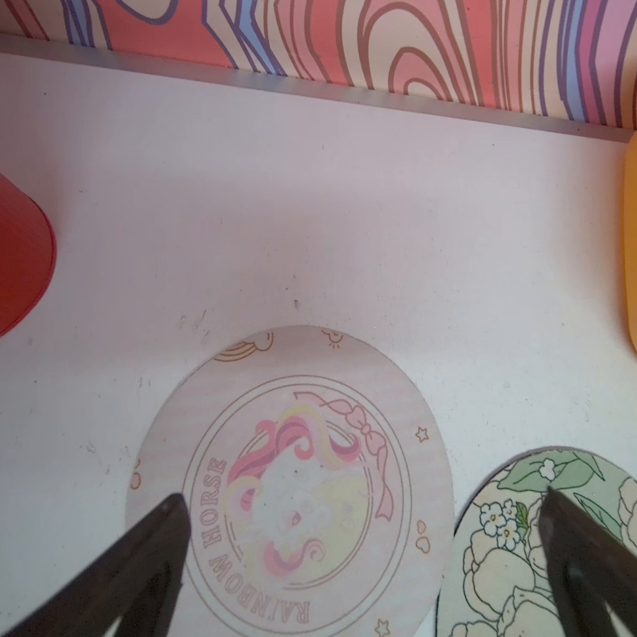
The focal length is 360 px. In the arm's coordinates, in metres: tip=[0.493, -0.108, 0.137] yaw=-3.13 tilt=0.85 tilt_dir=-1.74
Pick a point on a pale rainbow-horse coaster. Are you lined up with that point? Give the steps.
Pale rainbow-horse coaster: pixel (291, 484)
Where the gripper would land, going straight down: (317, 485)
Gap right in the picture: about -0.015 m
Gap up in the picture: about 0.000 m
Picture right, in the arm's axes = (cos(yaw), sin(yaw)) = (cos(-3.13), sin(-3.13)) = (-1.000, -0.012)
Picture up, in the arm's axes = (-sin(yaw), cos(yaw)) = (0.012, -1.000)
Move = gap right * picture right + gap up * picture up = -0.015 * (-1.000, -0.012) + 0.000 * (0.012, -1.000) = (0.015, 0.000) m
Goal = tip + move = (0.493, -0.108) + (0.015, 0.000) = (0.508, -0.108) m
Length of the move = sqrt(0.015^2 + 0.000^2) = 0.015 m
Lined up (within 0.02 m)? 0.015 < 0.02, so yes
